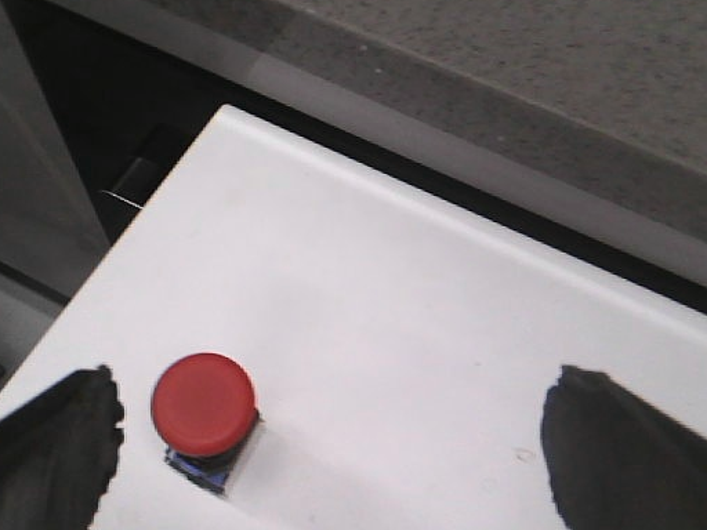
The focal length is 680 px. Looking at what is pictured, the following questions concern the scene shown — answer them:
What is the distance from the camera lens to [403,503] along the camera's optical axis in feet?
1.01

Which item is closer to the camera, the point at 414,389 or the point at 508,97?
the point at 508,97

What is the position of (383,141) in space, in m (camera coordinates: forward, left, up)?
(0.388, -0.017, 0.071)

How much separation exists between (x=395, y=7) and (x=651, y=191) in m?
0.15

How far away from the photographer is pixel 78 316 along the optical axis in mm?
336

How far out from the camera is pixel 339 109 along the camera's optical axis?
1.240 ft

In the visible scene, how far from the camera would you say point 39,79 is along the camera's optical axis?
1.651 ft

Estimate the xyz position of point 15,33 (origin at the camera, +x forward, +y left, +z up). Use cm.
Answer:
(45.8, 23.0, 15.8)

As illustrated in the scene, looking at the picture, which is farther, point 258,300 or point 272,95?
point 272,95

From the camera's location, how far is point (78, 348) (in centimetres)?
32.8

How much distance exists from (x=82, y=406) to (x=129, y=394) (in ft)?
0.78

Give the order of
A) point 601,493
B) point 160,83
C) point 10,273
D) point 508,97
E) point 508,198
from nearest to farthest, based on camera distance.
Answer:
point 601,493, point 508,97, point 508,198, point 160,83, point 10,273

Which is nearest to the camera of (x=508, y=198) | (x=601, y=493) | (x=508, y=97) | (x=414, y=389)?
(x=601, y=493)

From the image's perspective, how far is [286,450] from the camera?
0.32 metres

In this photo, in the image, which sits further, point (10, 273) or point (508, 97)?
point (10, 273)

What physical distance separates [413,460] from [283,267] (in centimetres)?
12.0

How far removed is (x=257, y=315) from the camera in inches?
13.68

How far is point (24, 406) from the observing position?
0.296 ft

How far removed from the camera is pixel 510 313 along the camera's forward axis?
1.185 feet

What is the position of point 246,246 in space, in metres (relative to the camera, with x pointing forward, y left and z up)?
(0.366, 0.058, 0.010)

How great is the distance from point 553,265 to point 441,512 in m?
0.15

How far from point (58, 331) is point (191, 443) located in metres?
0.13

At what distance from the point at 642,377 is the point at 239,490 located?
0.21m
